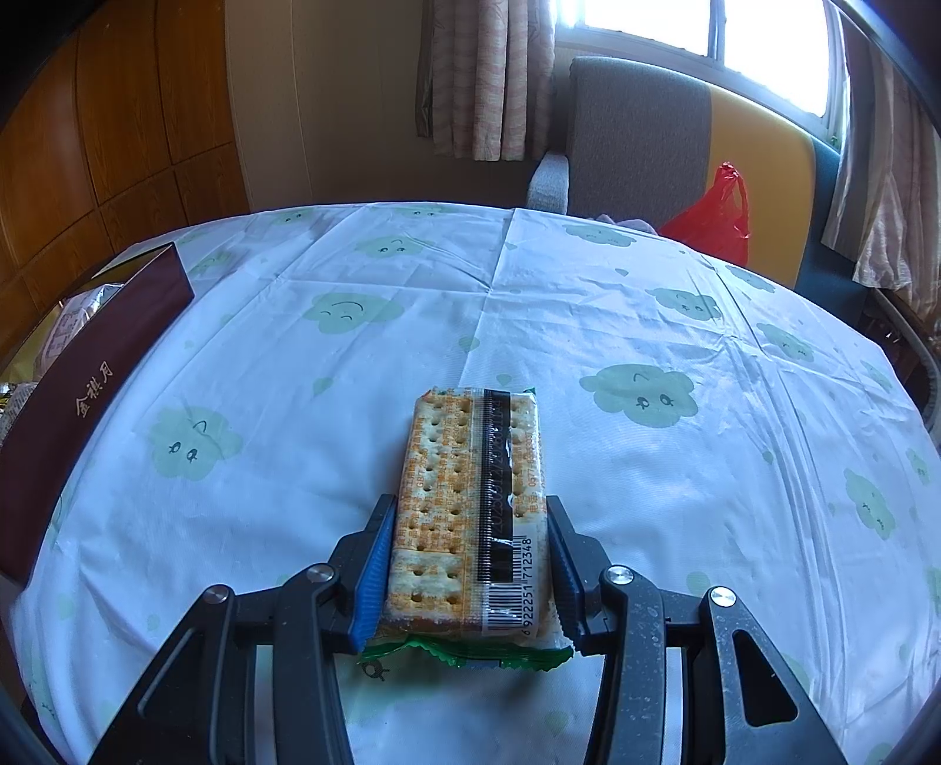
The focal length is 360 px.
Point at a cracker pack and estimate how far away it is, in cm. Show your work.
Position in the image: (471, 483)
Opposite edges: (396, 515), (546, 519)
Size in pixels = √((546 - 396)² + (519 - 515)²) = 150 px
True size ≈ 4.4 cm
Depth = focal length × true size / size in pixels = 360 × 4.4 / 150 = 10.6 cm
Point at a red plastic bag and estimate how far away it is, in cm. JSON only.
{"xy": [718, 218], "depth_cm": 42.9}
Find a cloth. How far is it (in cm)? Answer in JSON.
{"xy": [589, 306], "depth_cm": 21.6}
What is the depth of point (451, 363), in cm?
17.9
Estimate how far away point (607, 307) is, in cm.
21.7
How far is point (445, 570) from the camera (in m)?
0.090
